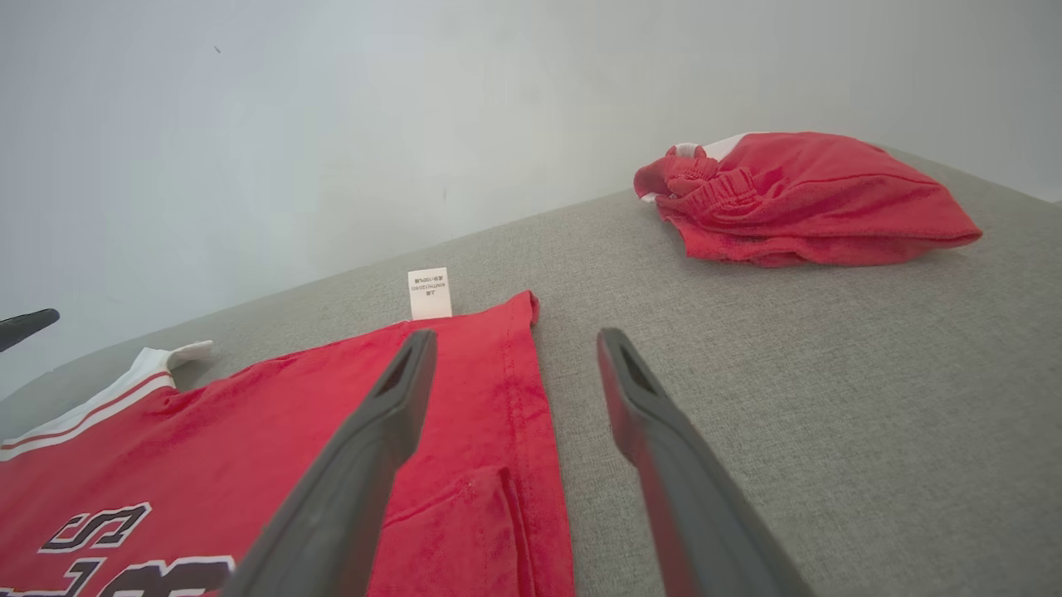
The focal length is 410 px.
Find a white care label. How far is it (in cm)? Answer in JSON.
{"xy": [429, 283], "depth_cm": 24.1}
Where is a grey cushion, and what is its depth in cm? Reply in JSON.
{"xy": [860, 380], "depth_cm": 15.8}
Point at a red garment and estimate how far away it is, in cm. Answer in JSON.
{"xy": [776, 200], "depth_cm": 20.4}
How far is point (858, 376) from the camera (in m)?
0.159
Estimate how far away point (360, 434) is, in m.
0.075
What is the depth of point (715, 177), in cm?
22.8
